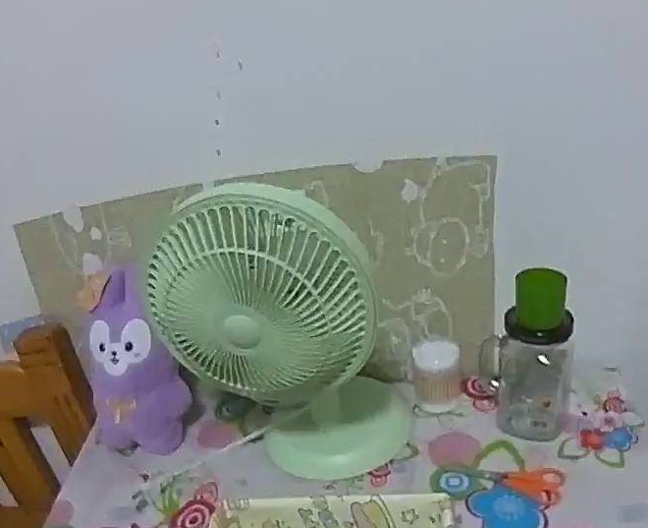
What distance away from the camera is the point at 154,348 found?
0.69 meters

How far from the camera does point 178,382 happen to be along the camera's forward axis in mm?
709

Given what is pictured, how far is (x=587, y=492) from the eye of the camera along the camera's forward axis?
53.3 cm

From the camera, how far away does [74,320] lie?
2.546 feet

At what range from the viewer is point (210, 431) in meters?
0.73

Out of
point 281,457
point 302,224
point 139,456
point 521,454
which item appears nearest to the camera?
point 302,224

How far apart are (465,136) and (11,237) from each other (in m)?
0.58

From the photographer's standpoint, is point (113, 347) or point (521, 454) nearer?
point (521, 454)

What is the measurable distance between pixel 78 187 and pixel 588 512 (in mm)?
680

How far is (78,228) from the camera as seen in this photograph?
0.72 m

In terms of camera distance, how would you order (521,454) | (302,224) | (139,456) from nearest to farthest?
(302,224) < (521,454) < (139,456)

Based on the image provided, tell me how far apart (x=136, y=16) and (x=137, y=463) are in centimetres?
51.8

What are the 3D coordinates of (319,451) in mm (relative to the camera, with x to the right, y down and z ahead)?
(-7, 202, 636)

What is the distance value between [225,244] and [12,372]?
489 mm

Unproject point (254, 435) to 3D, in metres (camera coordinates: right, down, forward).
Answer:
(-0.085, 0.197, 0.693)

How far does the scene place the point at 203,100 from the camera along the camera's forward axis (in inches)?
25.66

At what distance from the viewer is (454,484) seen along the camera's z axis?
57.7cm

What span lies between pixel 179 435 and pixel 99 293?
200 millimetres

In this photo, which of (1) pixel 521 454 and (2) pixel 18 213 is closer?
(1) pixel 521 454

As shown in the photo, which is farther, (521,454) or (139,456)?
(139,456)

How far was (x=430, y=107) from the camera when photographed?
2.081 feet

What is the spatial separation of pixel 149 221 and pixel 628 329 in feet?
2.03

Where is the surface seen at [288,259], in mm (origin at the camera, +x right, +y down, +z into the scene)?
(-28, -4, 470)
